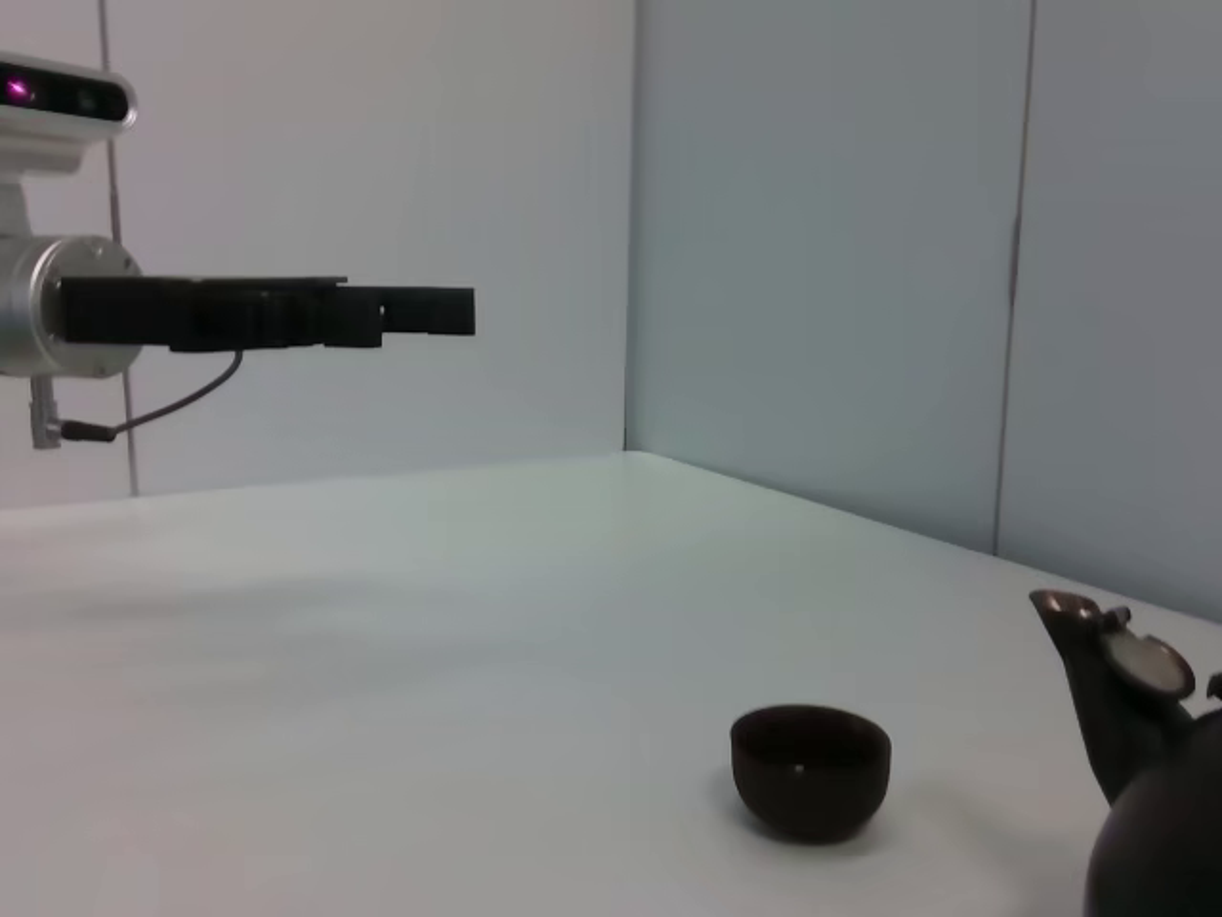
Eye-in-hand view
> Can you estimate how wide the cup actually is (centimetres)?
4.9 centimeters
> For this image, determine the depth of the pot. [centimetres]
29.4 centimeters
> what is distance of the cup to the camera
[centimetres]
35.6 centimeters
